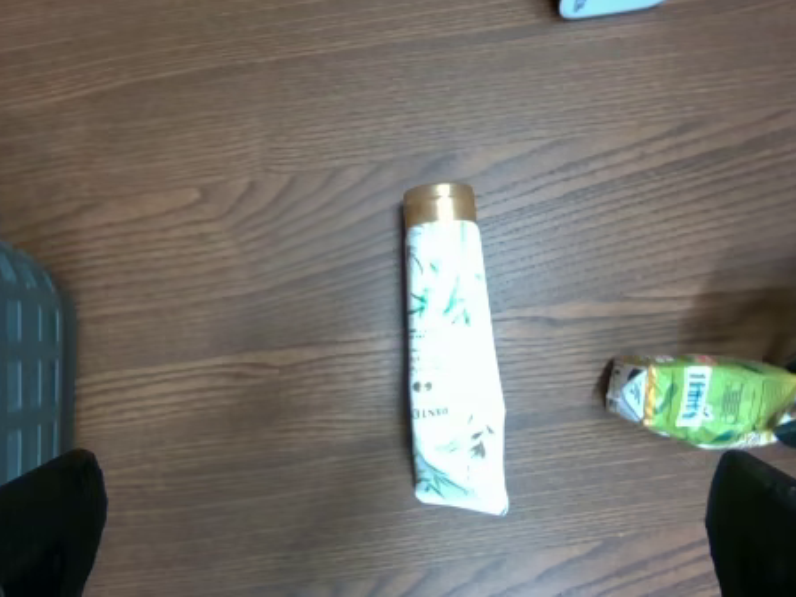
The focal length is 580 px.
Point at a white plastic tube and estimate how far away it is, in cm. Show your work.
Pixel: (453, 368)
Opposite edges: (442, 183), (463, 506)
Apparent size = sqrt((463 - 442)^2 + (506 - 183)^2) = 324 px
Physical size ≈ 20.2 cm
Depth = focal length * physical size / apparent size = 580 * 20.2 / 324 = 36.2 cm
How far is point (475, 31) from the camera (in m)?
0.431
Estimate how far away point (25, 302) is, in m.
0.320
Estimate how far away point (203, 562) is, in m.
0.379
